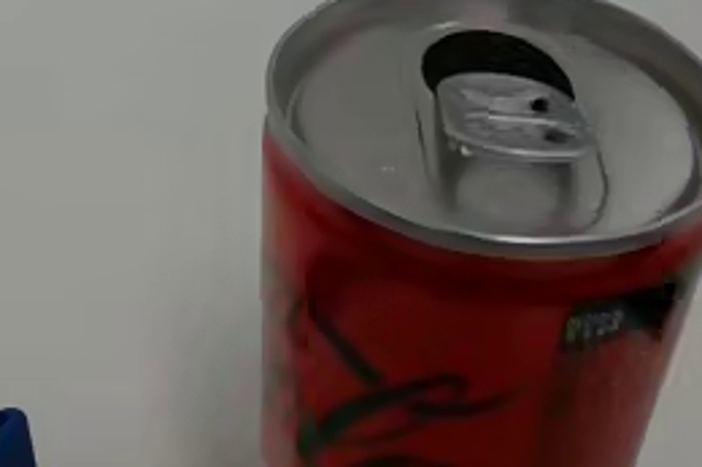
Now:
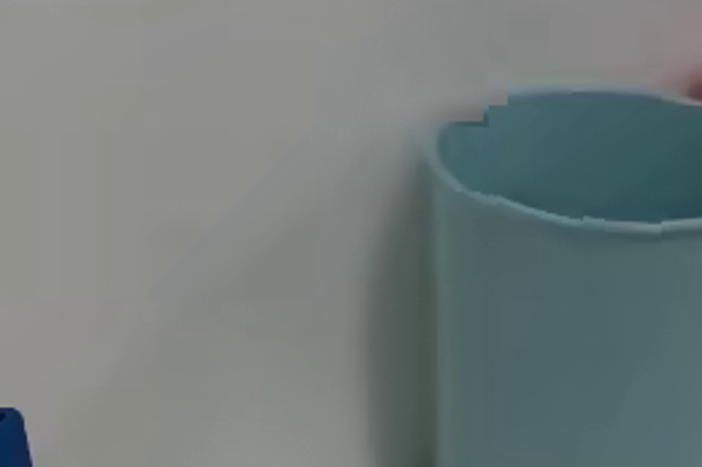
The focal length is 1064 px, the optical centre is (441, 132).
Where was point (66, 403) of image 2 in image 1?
out of view
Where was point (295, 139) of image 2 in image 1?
out of view
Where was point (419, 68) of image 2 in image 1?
out of view
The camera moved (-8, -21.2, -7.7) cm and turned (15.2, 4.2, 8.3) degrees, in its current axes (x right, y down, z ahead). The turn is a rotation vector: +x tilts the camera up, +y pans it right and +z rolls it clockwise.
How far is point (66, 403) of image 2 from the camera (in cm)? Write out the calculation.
Match in image 1: out of view, so can't triangulate
Estimated depth ≈ 46.4 cm
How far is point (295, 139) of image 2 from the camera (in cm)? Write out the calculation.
Match in image 1: out of view, so can't triangulate
Estimated depth ≈ 47.7 cm
